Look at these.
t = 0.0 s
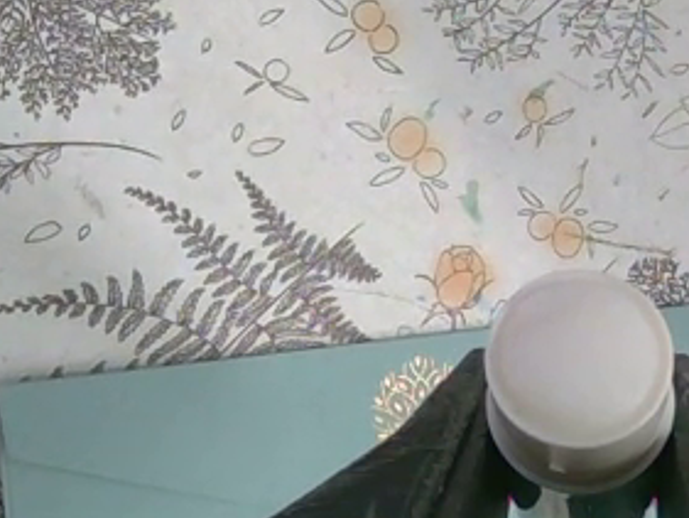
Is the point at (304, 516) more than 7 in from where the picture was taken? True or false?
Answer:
false
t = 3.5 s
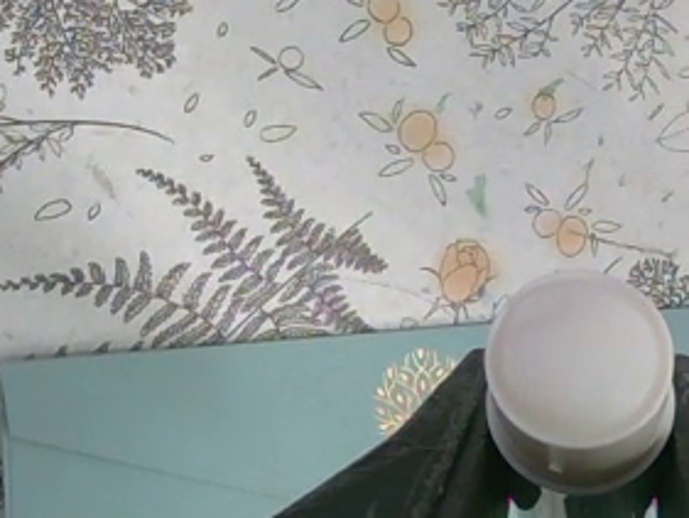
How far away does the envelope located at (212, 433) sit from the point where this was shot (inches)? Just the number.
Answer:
11.7
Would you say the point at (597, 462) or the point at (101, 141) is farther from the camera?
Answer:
point at (101, 141)
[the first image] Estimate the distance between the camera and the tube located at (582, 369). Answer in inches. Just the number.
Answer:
3.8
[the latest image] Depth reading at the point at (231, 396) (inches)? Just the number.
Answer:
11.8
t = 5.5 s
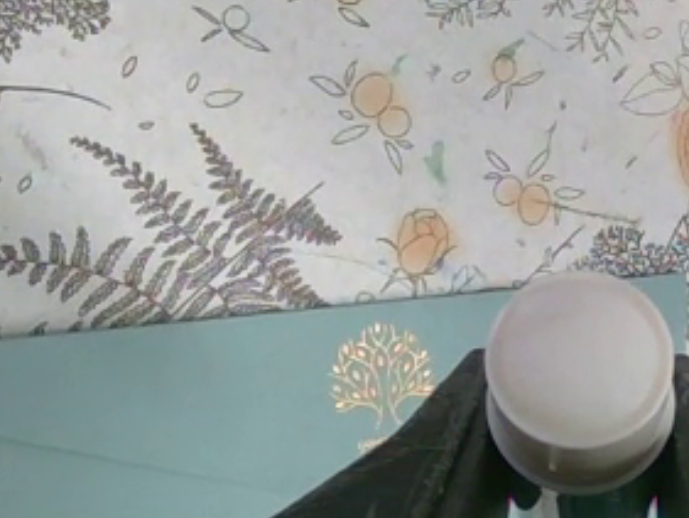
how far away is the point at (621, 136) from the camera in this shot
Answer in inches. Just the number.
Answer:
13.0
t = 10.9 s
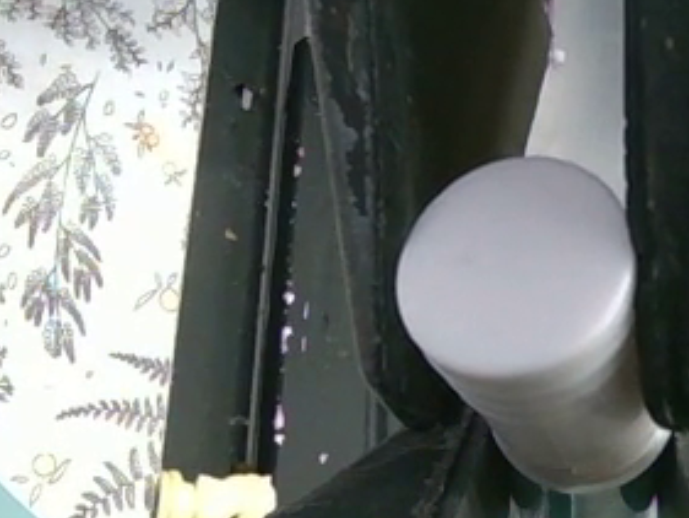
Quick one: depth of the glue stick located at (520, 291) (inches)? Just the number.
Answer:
3.1
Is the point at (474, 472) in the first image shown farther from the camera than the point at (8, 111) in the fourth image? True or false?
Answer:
false
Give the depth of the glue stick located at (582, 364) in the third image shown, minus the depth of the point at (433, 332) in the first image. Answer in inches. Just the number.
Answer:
-8.3
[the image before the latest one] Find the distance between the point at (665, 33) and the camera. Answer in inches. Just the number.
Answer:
13.1
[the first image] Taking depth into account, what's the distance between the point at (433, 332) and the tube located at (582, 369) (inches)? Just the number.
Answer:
8.8
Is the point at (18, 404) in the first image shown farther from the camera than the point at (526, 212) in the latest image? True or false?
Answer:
true
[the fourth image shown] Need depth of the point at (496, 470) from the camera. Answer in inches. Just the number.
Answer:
4.6
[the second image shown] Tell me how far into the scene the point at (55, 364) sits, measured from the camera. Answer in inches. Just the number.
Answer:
11.2
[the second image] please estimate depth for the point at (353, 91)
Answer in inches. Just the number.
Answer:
12.1
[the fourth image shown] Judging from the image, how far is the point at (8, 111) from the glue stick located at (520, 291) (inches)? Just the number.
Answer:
13.7
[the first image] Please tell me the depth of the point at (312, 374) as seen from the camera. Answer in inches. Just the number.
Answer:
12.1
